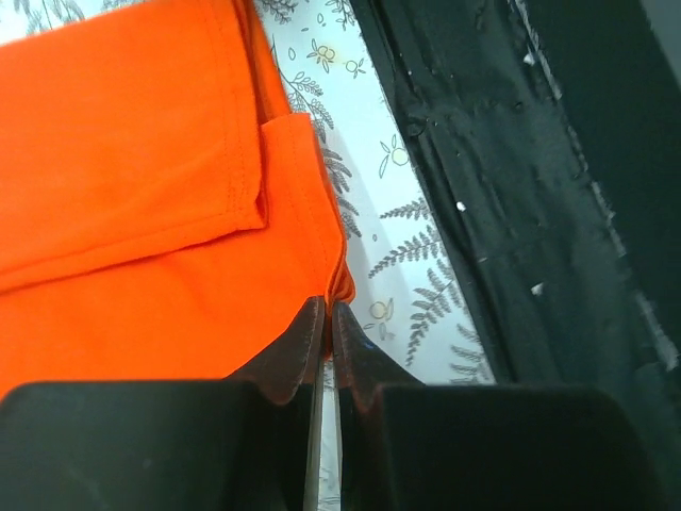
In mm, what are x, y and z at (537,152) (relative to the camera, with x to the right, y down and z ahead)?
(97, -50, 195)

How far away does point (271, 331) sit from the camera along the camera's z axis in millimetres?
185

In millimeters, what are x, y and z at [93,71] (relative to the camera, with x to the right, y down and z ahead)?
(-119, -93, 206)

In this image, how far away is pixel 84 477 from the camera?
0.029 meters

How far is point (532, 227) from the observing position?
19.0 cm

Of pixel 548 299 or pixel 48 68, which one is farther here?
pixel 48 68

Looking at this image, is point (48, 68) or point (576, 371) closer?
point (576, 371)

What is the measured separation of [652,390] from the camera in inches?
7.04

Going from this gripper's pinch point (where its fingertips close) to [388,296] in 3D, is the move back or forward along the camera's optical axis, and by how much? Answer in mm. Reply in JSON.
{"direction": "forward", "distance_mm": 40}

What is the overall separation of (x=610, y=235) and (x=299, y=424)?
0.184 metres

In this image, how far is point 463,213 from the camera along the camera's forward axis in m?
0.193

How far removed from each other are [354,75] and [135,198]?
4.73 inches

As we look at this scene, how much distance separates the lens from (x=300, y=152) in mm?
186

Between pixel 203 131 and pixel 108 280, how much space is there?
8.4cm

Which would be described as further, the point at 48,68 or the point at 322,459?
the point at 48,68

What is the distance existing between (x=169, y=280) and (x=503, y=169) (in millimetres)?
164

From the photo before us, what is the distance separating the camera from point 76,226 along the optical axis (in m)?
0.194

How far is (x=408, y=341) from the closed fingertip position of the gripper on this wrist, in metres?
0.055

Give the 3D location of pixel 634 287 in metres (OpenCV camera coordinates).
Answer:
(0.135, 0.013, 0.184)

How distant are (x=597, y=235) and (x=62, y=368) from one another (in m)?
0.254

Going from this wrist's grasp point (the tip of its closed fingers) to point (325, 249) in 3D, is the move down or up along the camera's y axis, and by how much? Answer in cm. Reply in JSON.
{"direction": "up", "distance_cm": 2.2}

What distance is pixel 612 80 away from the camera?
196mm

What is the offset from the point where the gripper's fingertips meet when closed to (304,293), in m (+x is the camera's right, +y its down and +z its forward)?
(-0.011, -0.003, 0.034)

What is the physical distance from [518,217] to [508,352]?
2.42 inches

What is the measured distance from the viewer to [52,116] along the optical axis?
204 millimetres
